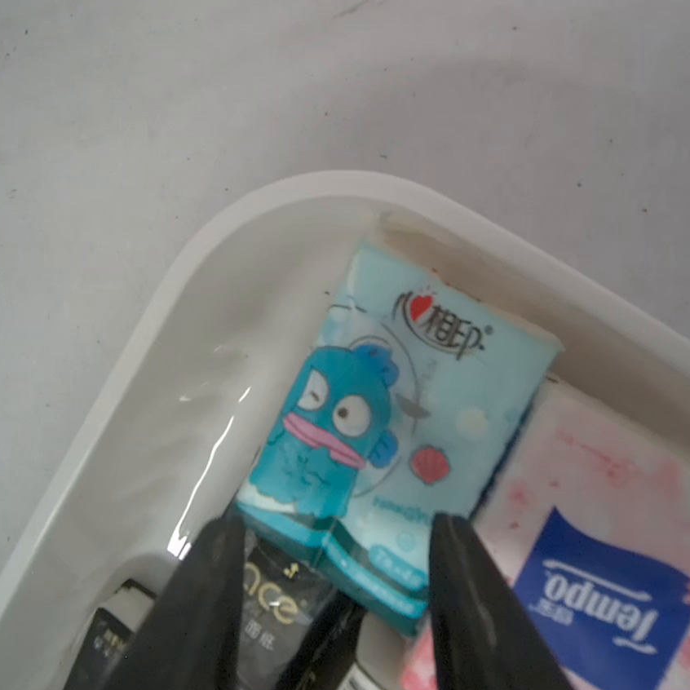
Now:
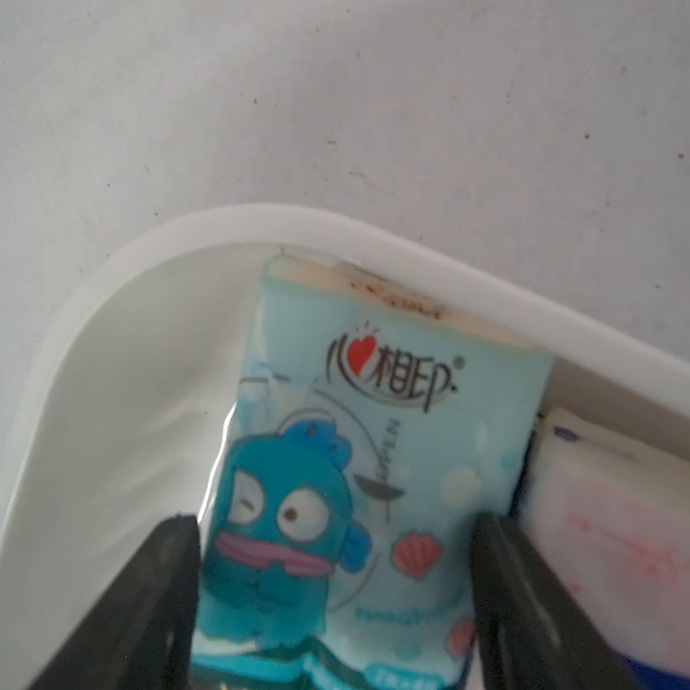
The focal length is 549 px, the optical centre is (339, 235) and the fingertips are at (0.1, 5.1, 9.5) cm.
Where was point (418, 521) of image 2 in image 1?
[436, 439]
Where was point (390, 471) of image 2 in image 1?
[423, 396]
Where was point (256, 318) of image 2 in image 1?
[352, 264]
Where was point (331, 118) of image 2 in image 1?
[386, 138]
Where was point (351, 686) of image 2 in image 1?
[356, 561]
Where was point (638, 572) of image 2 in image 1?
[601, 474]
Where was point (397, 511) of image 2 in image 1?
[422, 428]
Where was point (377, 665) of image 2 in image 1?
[379, 547]
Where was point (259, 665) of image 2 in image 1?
[290, 526]
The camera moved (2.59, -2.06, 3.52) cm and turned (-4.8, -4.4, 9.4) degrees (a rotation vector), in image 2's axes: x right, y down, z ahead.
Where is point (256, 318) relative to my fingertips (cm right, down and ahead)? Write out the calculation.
In image 1: (352, 264)
Lens distortion: small
Corrected for the turn = (352, 264) rotated by (4.8, 4.4, -9.4) degrees = (395, 212)
Parallax in x = 395 - 256 = 139 px
Pixels from centre = 395 - 339 = 56 px
Depth = (focal length * move right - pixels from centre * move ahead) / parallax = (549 * 2.59 - 56 * 3.52) / 139 = (1421.91 - 197.12) / 139 = 1224.79 / 139 = 8.8 cm
Right of the camera = (x - centre x) * depth / focal length = (256 - 339) * 8.8 / 549 = -1.3 cm
Down from the camera = (y - centre y) * depth / focal length = (318 - 235) * 8.8 / 549 = 1.3 cm
From the fingertips = (right, down, depth) - fingertips = (-1.3, 1.3, 8.8) - (0.1, 5.1, 9.5) = (-1.4, -3.8, -0.7) cm
Between the fingers? no
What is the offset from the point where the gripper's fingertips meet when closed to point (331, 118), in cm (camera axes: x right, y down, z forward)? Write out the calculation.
In image 1: (386, 138)
Lens distortion: small
Corrected for the turn = (386, 138) rotated by (4.8, 4.4, -9.4) degrees = (409, 79)
Parallax in x = 409 - 331 = 78 px
Pixels from centre = 409 - 339 = 70 px
Depth = (focal length * move right - pixels from centre * move ahead) / parallax = (549 * 2.59 - 70 * 3.52) / 78 = (1421.91 - 246.4) / 78 = 1175.51 / 78 = 15.1 cm
Right of the camera ≈ -0.2 cm
Down from the camera ≈ -3.0 cm
From the fingertips = (right, down, depth) - fingertips = (-0.2, -3.0, 15.1) - (0.1, 5.1, 9.5) = (-0.3, -8.1, 5.6) cm
Between the fingers? no
